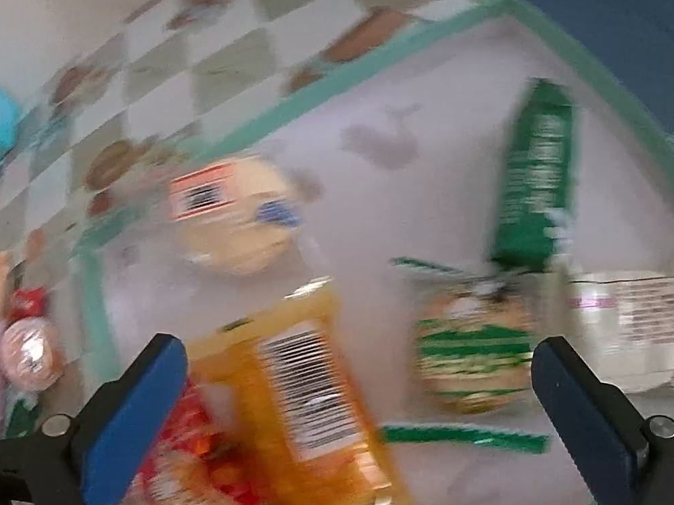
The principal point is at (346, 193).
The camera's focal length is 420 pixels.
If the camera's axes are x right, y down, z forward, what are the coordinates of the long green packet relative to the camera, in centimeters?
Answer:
[6.7, -1.6, 14.1]
